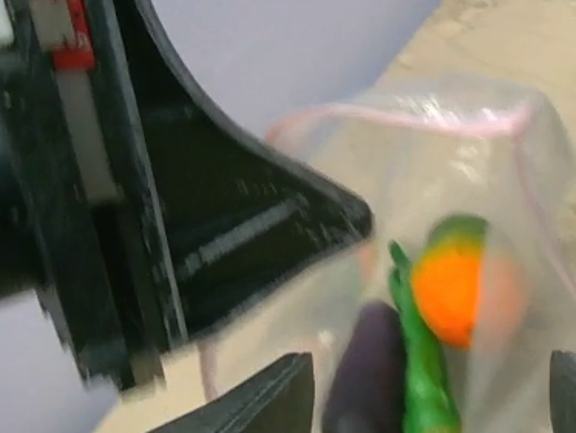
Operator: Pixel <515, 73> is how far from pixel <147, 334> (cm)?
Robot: approximately 48.6 centimeters
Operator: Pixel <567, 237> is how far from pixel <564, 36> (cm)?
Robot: approximately 21.3 centimeters
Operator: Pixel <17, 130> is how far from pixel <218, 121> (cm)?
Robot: approximately 5.3 centimeters
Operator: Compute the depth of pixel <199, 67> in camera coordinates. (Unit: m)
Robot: approximately 0.599 meters
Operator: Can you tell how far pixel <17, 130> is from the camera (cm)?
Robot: approximately 14.3 centimeters
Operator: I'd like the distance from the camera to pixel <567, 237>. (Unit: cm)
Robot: approximately 45.2 centimeters
